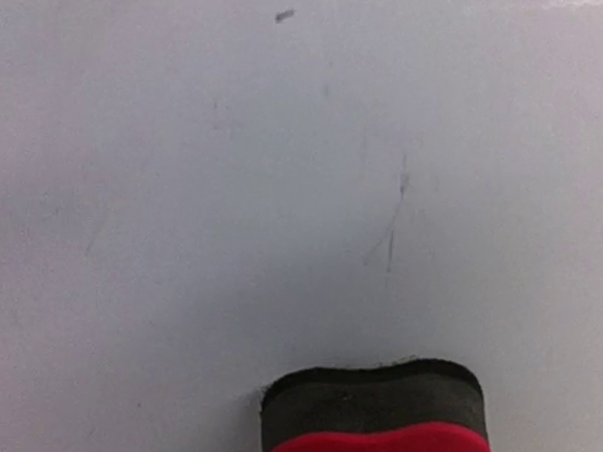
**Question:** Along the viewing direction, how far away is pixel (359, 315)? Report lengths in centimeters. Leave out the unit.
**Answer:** 8.7

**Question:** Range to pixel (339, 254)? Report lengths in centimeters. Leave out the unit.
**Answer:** 8.4

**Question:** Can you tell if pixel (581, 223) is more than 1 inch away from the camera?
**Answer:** yep

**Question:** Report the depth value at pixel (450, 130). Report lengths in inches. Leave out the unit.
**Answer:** 3.0

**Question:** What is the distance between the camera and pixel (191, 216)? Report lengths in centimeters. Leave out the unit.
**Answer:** 8.6

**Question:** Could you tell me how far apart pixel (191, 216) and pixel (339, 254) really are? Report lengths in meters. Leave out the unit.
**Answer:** 0.025

